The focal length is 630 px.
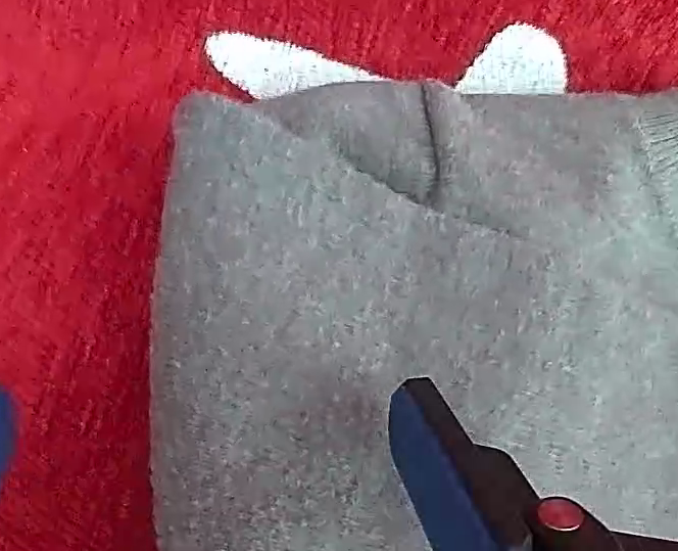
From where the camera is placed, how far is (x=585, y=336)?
151 millimetres

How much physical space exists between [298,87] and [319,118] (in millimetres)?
13

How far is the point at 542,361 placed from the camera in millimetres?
144

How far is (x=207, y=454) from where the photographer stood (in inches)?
4.31

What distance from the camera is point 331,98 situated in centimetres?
15.0

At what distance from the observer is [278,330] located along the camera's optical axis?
0.392 ft

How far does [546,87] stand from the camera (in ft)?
0.57

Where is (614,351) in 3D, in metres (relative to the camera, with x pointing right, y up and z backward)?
(0.074, -0.021, -0.154)

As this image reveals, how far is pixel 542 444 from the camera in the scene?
14.0cm

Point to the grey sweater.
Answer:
(501,297)

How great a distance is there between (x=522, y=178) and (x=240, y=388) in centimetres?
9.1

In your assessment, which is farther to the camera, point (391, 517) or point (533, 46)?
point (533, 46)

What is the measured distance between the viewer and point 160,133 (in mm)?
141

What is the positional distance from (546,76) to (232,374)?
0.417 feet

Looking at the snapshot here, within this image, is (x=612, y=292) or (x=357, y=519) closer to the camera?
(x=357, y=519)

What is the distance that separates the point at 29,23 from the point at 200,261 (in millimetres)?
84

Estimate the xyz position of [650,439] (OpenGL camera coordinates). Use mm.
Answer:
(88, -45, -153)

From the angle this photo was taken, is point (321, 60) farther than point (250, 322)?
Yes
